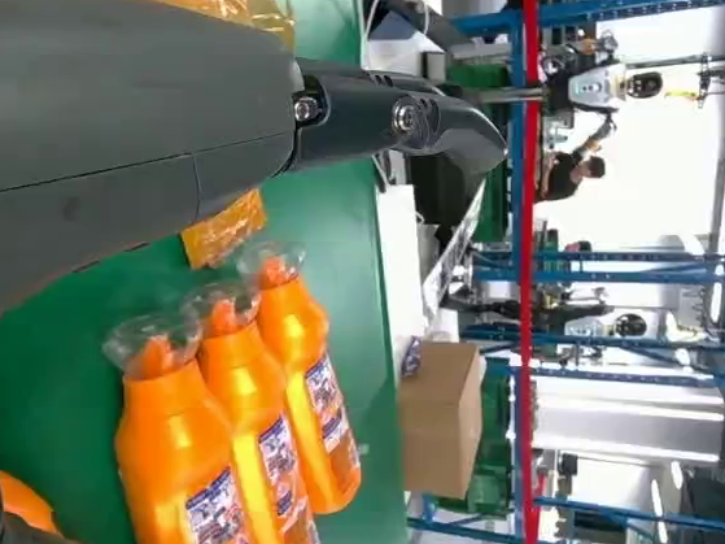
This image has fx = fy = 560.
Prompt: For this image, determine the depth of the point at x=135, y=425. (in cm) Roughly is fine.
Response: 36

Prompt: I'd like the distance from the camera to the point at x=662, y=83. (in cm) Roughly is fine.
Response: 346

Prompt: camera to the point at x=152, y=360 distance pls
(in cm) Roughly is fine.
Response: 36

